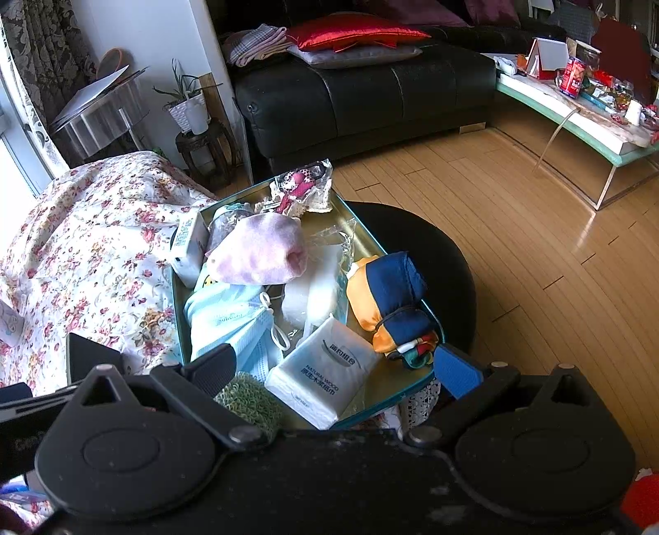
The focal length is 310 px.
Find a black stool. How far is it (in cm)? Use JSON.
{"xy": [188, 142], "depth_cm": 90.2}
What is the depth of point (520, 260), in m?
0.698
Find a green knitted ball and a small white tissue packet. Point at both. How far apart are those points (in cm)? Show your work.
Green knitted ball: at (246, 396), depth ≈ 17.9 cm
Small white tissue packet: at (328, 368), depth ≈ 18.6 cm
Offset in the image plane ≈ 5.6 cm
Depth offset = 18.6 - 17.9 = 0.7 cm
Total distance = √(offset in the image plane² + depth offset²) = √(5.6² + 0.7²) = 5.6 cm
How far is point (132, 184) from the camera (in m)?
0.469
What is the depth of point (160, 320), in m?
0.275
